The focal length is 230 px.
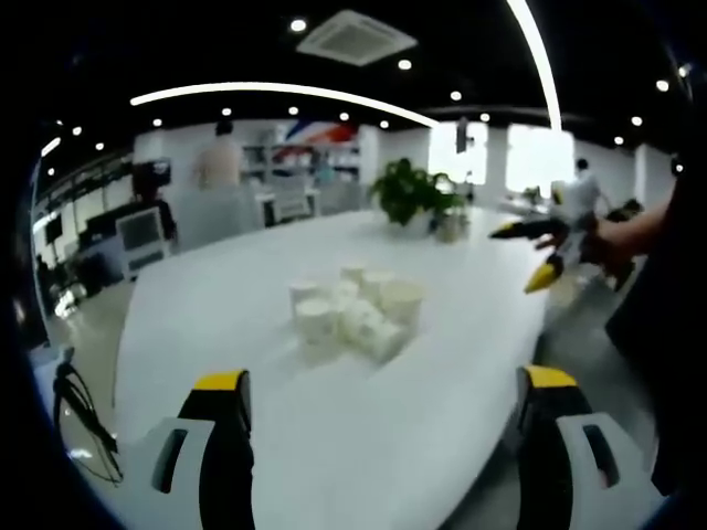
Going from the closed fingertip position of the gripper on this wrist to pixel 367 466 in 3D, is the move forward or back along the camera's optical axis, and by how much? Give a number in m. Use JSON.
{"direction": "forward", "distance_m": 0.058}

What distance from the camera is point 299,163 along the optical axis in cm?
475.4

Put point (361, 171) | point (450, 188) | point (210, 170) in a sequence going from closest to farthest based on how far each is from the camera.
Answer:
point (450, 188) → point (210, 170) → point (361, 171)

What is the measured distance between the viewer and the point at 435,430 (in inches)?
8.81

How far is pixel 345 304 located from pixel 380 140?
22.025 feet

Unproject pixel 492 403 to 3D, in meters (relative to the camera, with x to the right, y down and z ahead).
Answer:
(0.152, 0.175, 0.248)

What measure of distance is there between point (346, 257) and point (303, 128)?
17.327ft

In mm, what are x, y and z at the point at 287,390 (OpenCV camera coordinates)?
(-121, 161, 273)

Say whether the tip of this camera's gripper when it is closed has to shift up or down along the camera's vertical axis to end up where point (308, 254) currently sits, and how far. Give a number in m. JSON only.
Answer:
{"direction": "up", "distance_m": 0.106}

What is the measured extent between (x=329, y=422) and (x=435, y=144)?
19.847 ft

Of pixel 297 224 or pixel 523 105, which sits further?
pixel 523 105

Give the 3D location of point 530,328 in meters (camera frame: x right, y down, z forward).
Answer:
(0.306, 0.114, 0.387)

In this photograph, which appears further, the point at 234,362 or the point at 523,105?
the point at 523,105

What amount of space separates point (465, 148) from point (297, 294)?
220.1 cm

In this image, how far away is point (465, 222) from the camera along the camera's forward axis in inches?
36.22

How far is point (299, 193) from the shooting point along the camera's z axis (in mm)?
2827

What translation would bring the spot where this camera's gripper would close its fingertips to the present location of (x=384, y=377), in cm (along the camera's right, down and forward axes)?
(1.4, 9.7, 18.2)

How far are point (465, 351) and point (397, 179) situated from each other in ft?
2.232

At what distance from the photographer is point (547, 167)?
11.905ft

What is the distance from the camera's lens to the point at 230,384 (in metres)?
0.079

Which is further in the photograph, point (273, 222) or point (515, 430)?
point (273, 222)

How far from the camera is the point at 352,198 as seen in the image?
3402mm

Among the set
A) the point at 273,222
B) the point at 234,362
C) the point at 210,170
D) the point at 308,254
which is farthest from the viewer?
the point at 273,222

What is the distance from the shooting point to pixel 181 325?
0.365m

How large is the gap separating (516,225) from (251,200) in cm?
113.9

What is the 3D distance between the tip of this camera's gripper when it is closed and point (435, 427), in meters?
0.183

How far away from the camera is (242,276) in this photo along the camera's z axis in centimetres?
59.4
